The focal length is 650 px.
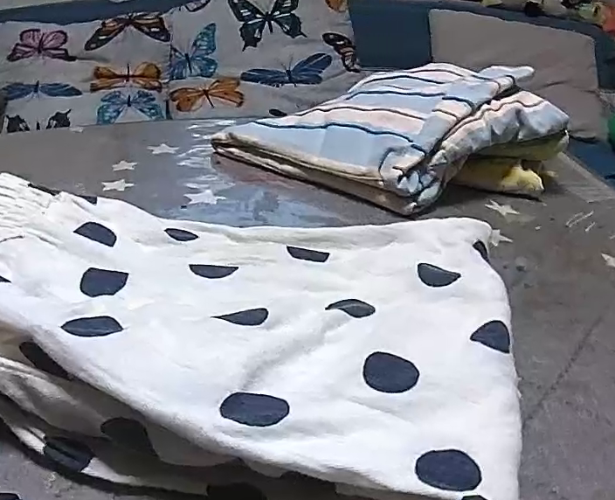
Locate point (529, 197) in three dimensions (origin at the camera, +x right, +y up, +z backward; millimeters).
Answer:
(175, 44, -492)

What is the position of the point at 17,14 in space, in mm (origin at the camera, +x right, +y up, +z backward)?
(-908, 794, -1866)

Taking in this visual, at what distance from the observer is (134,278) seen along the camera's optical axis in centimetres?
26.1

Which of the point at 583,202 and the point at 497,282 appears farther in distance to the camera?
the point at 583,202

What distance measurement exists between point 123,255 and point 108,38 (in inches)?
69.69

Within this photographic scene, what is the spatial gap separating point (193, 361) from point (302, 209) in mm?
239

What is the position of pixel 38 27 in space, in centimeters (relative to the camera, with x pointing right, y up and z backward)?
(-81.6, 72.2, -183.4)

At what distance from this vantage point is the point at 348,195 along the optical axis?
1.522 ft

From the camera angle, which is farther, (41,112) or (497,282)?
(41,112)

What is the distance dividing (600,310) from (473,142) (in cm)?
16.1

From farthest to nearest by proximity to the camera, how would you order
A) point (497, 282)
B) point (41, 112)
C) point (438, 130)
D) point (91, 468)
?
point (41, 112) > point (438, 130) > point (497, 282) > point (91, 468)

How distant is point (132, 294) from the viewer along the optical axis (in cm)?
24.8

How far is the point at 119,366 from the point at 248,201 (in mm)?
259

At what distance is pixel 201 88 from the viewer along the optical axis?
6.148 ft

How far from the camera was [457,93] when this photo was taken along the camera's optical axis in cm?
47.5

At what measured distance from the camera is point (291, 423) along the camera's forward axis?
0.196 m

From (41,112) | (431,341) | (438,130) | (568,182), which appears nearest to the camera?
(431,341)

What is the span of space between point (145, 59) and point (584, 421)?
1.833m

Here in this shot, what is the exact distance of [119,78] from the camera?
1836mm

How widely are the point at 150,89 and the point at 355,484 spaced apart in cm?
184.1

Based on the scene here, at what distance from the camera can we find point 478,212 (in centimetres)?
45.1

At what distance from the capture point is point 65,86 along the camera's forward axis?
5.879ft

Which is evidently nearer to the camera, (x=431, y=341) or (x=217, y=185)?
(x=431, y=341)
